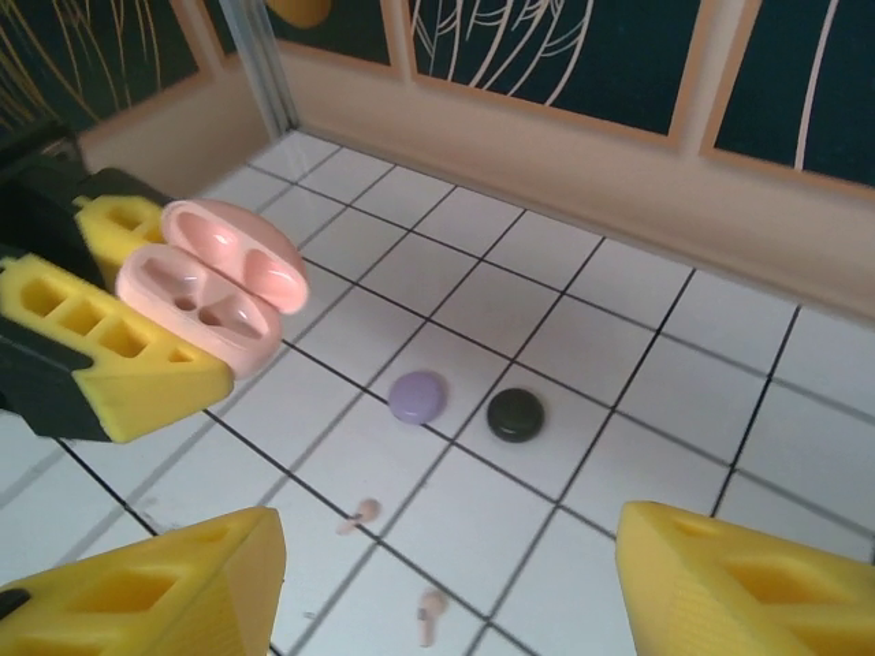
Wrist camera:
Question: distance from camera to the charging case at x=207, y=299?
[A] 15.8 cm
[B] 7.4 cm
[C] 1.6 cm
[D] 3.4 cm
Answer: [A] 15.8 cm

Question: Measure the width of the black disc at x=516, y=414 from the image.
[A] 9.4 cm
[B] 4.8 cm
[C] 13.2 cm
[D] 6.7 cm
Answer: [B] 4.8 cm

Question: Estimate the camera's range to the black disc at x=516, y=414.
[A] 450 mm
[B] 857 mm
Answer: [A] 450 mm

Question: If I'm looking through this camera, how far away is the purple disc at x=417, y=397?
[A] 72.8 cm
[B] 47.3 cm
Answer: [B] 47.3 cm

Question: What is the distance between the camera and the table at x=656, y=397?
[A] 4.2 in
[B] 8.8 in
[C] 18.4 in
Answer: [C] 18.4 in

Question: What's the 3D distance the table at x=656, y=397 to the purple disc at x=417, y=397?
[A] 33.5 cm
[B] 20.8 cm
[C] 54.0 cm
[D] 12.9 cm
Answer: [B] 20.8 cm

